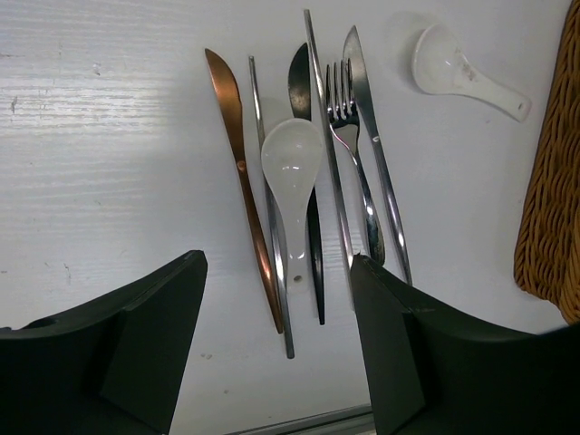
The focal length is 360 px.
To keep the copper knife at <224, 82> from colliding with the silver knife at <353, 50>, which sideways direction in the image should it not be moved, right or left? right
Which would survive longer if the image were gradually cropped from the right: the copper knife at <224, 82> or the silver knife at <353, 50>? the copper knife
